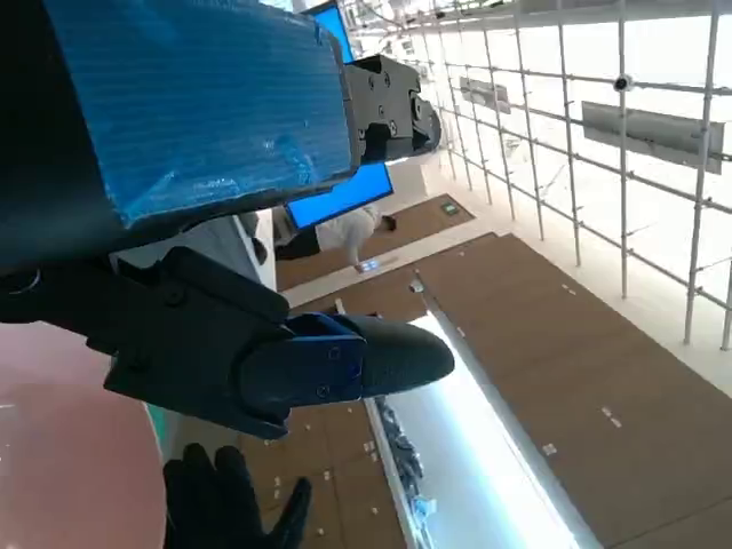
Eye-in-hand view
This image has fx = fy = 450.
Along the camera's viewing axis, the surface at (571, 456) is 2.17 m out.
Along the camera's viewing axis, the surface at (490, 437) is 2.50 m out.
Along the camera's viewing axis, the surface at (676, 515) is 1.83 m out.
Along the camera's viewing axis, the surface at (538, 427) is 2.36 m out.
